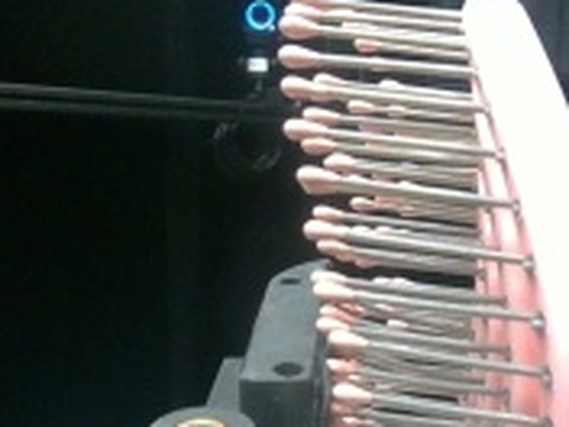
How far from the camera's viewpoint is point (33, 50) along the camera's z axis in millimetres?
1218

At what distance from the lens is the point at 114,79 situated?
1308mm

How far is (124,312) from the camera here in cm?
136.1

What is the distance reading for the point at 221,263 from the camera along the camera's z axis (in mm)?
1490

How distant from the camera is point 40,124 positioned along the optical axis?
1.226m

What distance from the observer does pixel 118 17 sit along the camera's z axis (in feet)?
4.278

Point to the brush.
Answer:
[457, 325]

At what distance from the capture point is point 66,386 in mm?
1300

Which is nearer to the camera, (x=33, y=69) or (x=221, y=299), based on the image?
(x=33, y=69)

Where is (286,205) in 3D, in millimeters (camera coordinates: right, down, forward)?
(9, -15, 1574)

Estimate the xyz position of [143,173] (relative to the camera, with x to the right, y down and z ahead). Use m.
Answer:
(-0.256, -0.072, 1.358)

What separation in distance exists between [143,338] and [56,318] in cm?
18.0

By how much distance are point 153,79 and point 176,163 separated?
0.160m

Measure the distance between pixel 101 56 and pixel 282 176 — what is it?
0.453 m

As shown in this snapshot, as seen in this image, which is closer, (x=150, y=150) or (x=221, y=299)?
(x=150, y=150)

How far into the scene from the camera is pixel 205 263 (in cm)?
146.4

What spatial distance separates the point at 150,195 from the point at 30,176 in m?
0.225

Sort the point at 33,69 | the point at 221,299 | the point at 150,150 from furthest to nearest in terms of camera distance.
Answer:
1. the point at 221,299
2. the point at 150,150
3. the point at 33,69
